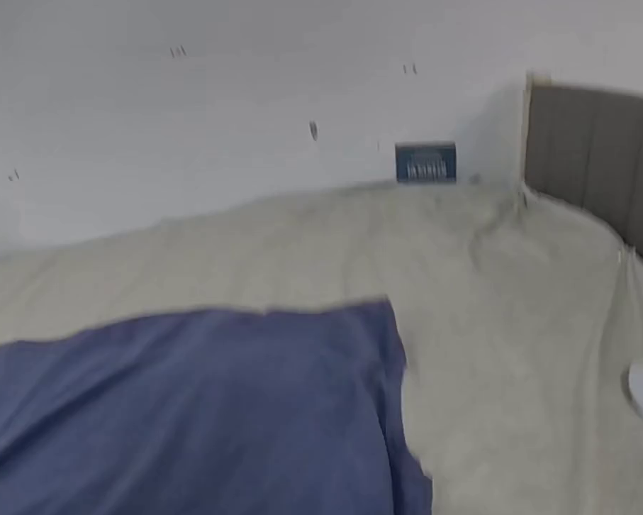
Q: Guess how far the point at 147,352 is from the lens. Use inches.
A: 18.2 inches
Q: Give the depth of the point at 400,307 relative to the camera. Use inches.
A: 20.3 inches
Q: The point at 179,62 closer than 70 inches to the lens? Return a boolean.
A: true
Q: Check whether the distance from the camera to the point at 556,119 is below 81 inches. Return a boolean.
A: true
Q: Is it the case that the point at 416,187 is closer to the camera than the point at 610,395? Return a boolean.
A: false
